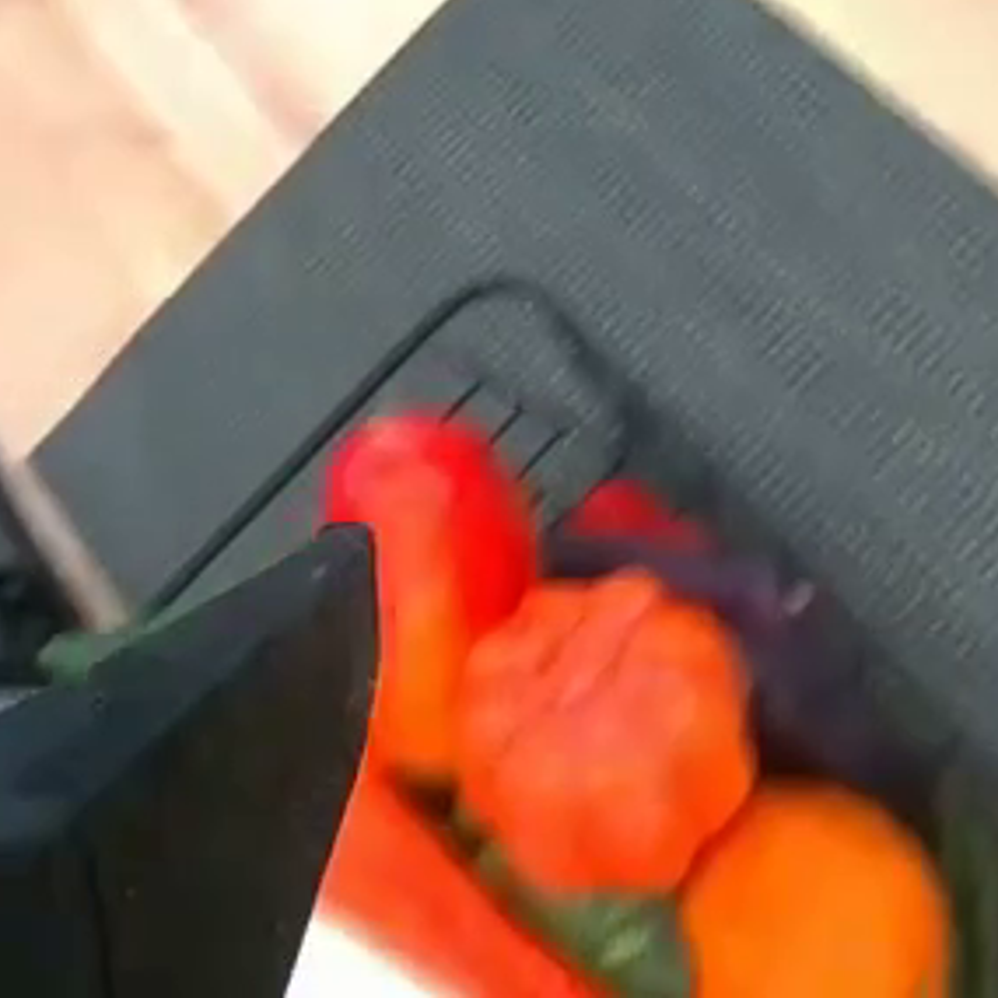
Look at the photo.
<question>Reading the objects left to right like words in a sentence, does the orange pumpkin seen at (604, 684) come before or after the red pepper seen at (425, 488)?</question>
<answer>after</answer>
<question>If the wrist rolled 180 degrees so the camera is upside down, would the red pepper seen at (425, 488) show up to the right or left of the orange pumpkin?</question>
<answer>right</answer>
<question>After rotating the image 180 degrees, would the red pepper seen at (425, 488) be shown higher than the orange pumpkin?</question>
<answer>no</answer>
